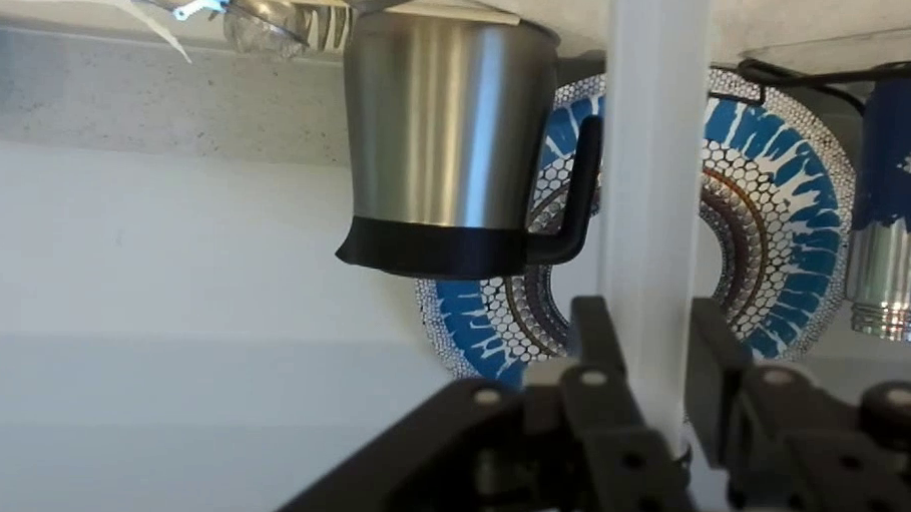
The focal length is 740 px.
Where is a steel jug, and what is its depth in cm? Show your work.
Location: (437, 128)
Edge pixels: (460, 279), (470, 16)
Span in the image = √((470 - 460)² + (279 - 16)²) = 263 px
Actual span ≈ 17.0 cm
Distance from the camera = focal length × actual span / span in the image = 740 × 17.0 / 263 = 47.8 cm
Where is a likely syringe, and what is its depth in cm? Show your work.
Location: (657, 149)
Edge pixels: (602, 173), (698, 177)
Span in the image = √((698 - 602)² + (177 - 173)²) = 96 px
Actual span ≈ 2.1 cm
Distance from the camera = focal length × actual span / span in the image = 740 × 2.1 / 96 = 16.2 cm
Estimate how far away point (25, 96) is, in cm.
65.9
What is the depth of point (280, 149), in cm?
69.9
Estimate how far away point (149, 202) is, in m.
0.689
